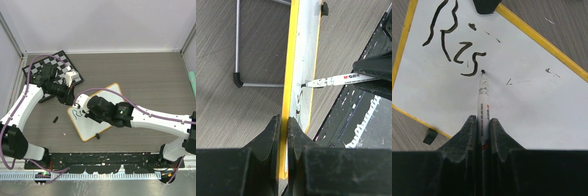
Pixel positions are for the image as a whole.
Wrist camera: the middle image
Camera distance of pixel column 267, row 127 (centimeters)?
Approximately 11.5 centimetres.

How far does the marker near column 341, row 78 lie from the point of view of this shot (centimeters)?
Approximately 17.9 centimetres.

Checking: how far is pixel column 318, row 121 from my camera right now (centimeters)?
Approximately 39.0 centimetres.

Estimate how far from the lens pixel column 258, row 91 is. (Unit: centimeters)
Approximately 31.2 centimetres.

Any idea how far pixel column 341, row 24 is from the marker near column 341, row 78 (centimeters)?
Approximately 25.8 centimetres.

